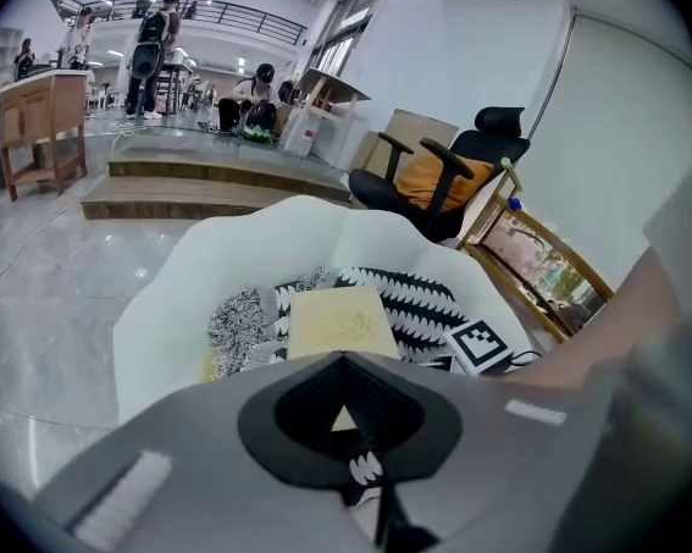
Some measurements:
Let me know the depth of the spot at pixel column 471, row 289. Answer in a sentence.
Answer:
Measured from the camera, the spot at pixel column 471, row 289 is 0.440 metres away.
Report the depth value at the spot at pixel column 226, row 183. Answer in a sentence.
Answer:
Measured from the camera, the spot at pixel column 226, row 183 is 0.963 metres away.
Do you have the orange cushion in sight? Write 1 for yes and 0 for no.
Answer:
1
